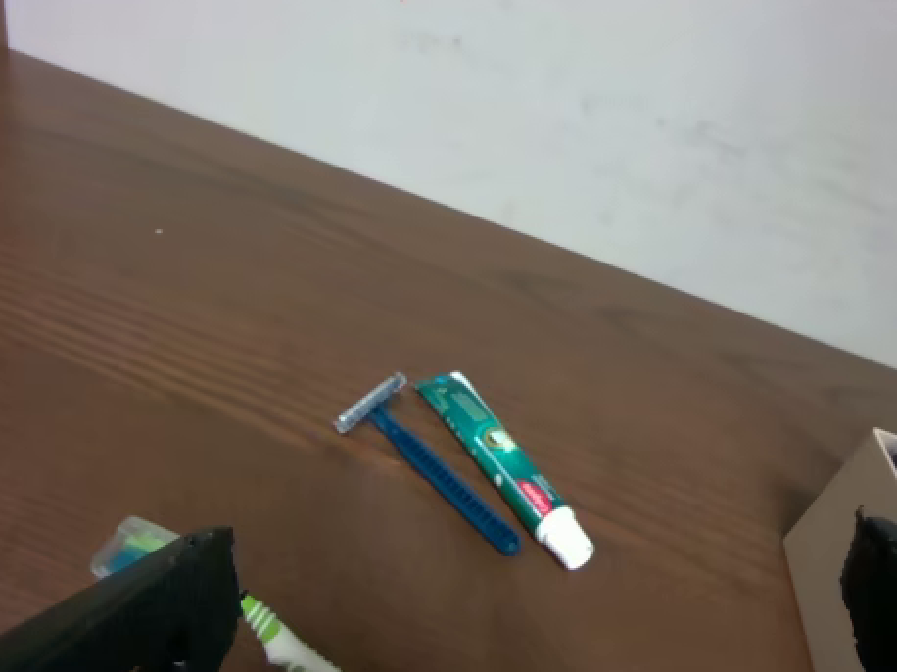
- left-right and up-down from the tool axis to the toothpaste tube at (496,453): left: 1.8 centimetres, down: 13.2 centimetres
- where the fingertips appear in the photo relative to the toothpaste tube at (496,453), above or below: below
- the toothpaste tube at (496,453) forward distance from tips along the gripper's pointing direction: 20.1 centimetres
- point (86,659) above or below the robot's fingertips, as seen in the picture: below
